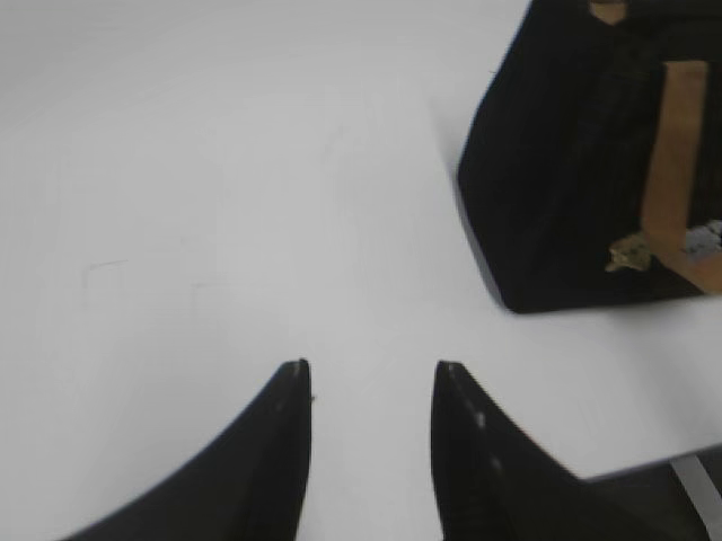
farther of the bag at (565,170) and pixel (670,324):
Pixel (670,324).
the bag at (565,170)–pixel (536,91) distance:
0.06 m.
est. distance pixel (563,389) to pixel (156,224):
0.35 m.
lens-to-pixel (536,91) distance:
0.35 m.
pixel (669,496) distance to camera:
0.35 m.
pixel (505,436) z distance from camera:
0.09 m.
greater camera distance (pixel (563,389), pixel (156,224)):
Pixel (156,224).
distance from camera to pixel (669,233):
0.35 m.
